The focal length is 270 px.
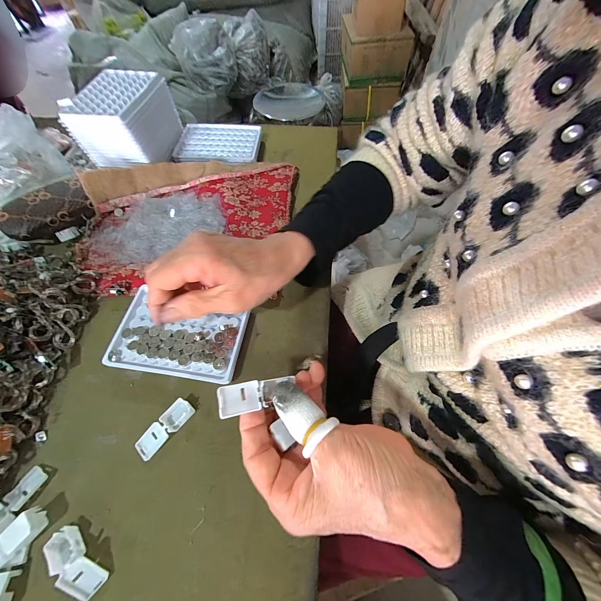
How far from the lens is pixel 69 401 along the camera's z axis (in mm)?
264

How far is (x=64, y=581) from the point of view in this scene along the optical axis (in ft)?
0.626

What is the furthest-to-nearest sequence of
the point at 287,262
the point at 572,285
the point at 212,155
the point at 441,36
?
the point at 441,36
the point at 212,155
the point at 287,262
the point at 572,285

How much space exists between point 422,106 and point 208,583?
1.412 ft

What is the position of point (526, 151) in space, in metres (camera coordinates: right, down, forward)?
(0.136, -0.090, 0.160)

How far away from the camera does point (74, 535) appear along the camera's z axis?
0.686ft

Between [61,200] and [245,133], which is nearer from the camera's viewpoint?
[61,200]

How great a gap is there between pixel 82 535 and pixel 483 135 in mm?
431

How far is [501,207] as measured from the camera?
0.540 feet

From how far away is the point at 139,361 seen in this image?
0.269 metres

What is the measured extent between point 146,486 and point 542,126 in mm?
387

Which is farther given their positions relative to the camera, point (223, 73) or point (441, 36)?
point (223, 73)

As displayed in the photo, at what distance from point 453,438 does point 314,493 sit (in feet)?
0.541

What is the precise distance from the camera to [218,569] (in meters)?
0.203

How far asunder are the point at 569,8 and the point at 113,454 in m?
0.431

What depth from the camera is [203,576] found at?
0.662 feet

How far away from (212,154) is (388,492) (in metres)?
0.480

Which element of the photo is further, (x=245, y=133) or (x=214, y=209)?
(x=245, y=133)

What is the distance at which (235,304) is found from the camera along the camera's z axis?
21.0 centimetres

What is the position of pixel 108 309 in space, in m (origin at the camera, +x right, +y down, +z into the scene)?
(-0.227, 0.010, 0.314)

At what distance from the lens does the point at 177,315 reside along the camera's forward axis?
0.700 feet

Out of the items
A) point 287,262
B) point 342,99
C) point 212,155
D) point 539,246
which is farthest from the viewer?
point 342,99

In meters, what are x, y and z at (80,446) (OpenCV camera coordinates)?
(-0.202, 0.134, 0.245)
